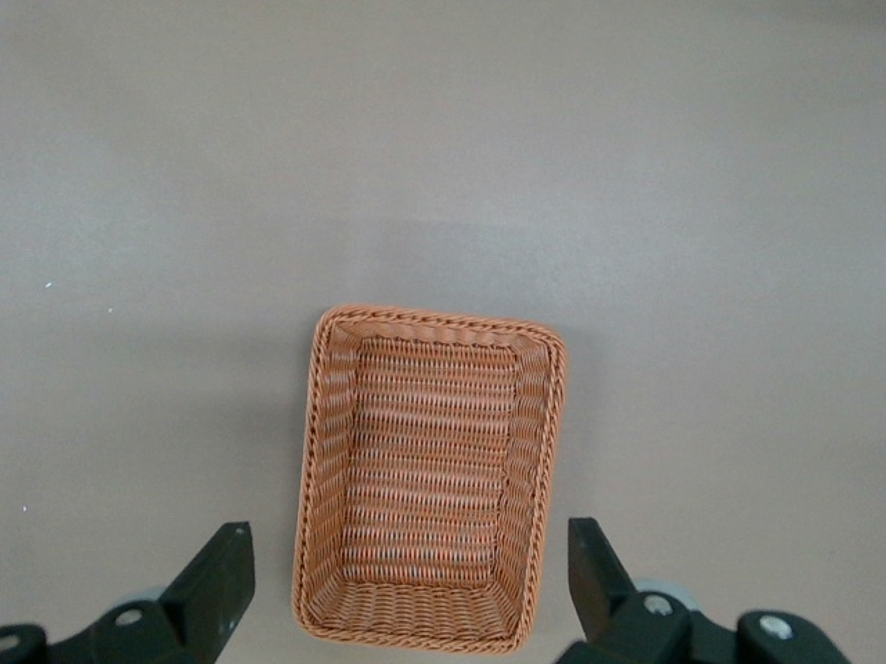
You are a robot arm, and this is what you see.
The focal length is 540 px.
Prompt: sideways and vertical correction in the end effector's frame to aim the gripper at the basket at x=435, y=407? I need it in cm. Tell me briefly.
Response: Move 0.3 cm right and 6.5 cm down.

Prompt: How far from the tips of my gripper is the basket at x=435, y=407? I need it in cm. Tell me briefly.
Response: Around 40.7 cm, I'd say.

